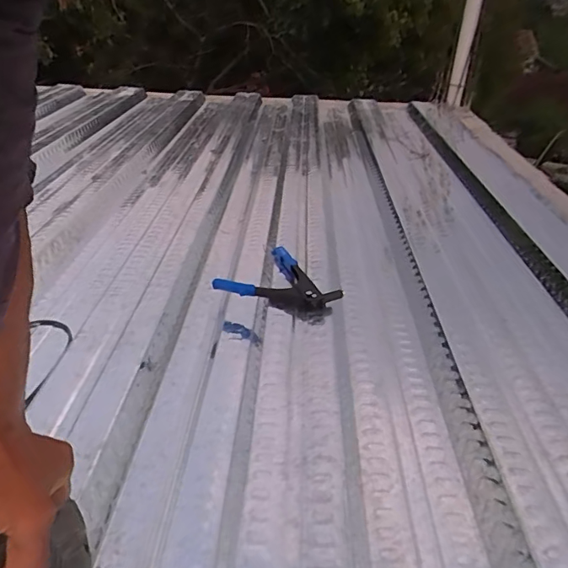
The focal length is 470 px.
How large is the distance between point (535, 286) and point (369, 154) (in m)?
1.06

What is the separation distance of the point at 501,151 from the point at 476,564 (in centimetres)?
182.3

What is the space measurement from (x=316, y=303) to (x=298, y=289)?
62 millimetres

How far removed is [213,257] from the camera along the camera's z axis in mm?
1218

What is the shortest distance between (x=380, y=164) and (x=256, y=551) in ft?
5.18

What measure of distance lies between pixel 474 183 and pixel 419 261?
26.22 inches

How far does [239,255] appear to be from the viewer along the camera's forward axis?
1210 millimetres

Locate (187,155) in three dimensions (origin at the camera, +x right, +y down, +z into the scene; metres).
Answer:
(-0.389, -0.518, 1.913)

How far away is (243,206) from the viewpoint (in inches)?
59.56

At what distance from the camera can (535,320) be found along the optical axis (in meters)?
1.04

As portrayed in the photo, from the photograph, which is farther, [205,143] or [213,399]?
[205,143]

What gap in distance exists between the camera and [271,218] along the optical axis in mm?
1382

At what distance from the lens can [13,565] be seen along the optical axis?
0.902 feet

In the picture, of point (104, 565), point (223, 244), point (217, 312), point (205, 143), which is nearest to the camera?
point (104, 565)

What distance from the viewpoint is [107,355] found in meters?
0.81

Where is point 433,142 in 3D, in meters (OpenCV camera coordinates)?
(0.703, -0.663, 2.228)

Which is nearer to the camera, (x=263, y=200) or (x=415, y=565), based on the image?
(x=415, y=565)

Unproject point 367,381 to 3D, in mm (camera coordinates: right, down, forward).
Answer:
(148, 172, 836)

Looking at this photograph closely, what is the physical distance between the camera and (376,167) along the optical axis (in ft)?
6.11

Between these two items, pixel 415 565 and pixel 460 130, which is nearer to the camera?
pixel 415 565

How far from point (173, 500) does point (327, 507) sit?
212 millimetres

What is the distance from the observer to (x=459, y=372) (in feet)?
2.64

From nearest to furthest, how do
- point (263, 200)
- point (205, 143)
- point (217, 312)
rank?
1. point (217, 312)
2. point (263, 200)
3. point (205, 143)
